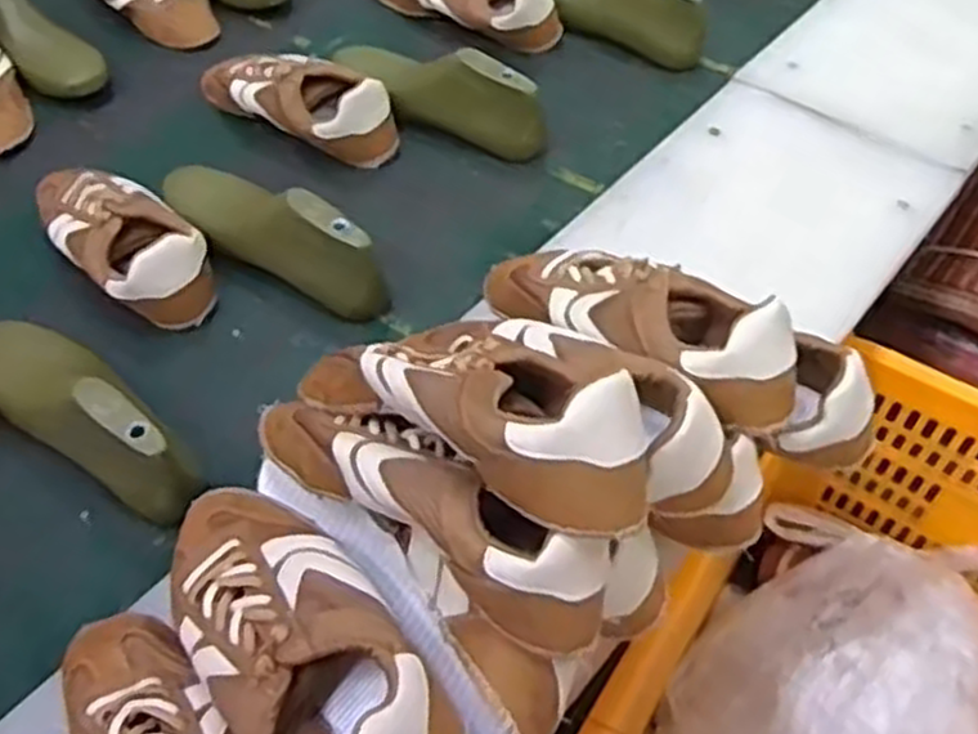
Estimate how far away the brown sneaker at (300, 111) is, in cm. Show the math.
Opposite edges: (207, 69), (398, 151)
True size parallel to the image plane ≈ 21.5 cm
Apparent size = sqrt((398 - 207)^2 + (151 - 69)^2) = 208 px
Focal length ≈ 950 px
Depth = focal length * true size / apparent size = 950 * 21.5 / 208 = 98.2 cm
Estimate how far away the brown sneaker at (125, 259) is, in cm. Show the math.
Opposite edges: (46, 175), (211, 312)
True size parallel to the image plane ≈ 19.4 cm
Apparent size = sqrt((211 - 46)^2 + (312 - 175)^2) = 214 px
Depth = focal length * true size / apparent size = 950 * 19.4 / 214 = 86.1 cm
